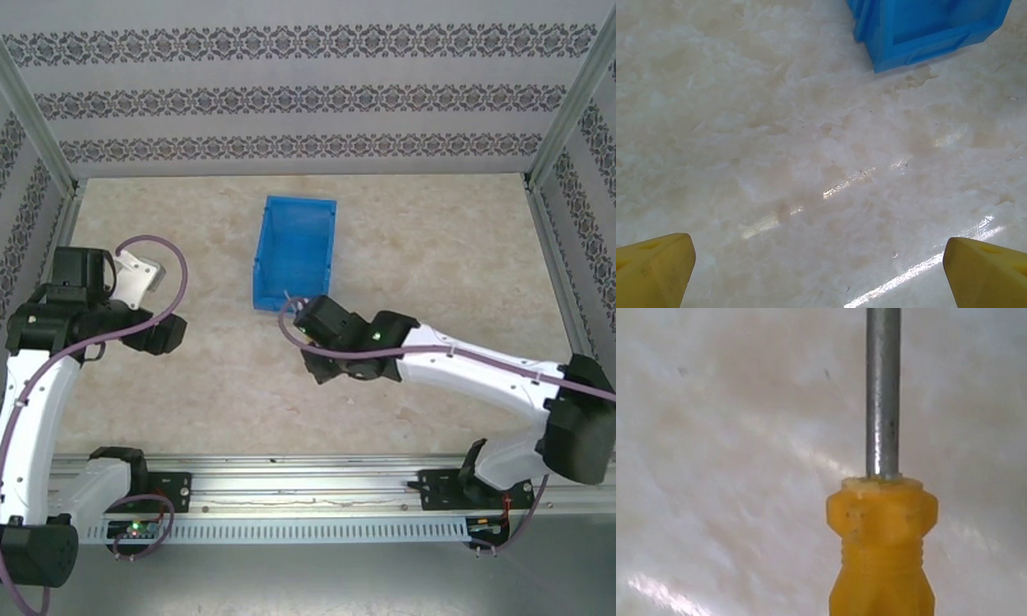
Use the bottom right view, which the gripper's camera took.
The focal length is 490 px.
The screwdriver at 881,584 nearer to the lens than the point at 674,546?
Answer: Yes.
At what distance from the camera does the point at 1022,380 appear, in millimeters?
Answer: Somewhere near 209 millimeters.
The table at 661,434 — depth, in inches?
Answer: I'd say 9.4 inches.
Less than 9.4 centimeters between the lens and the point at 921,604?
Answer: Yes.
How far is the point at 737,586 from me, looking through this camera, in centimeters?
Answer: 22.5 centimeters from the camera.
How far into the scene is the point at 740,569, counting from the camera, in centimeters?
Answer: Depth: 22.6 centimeters.
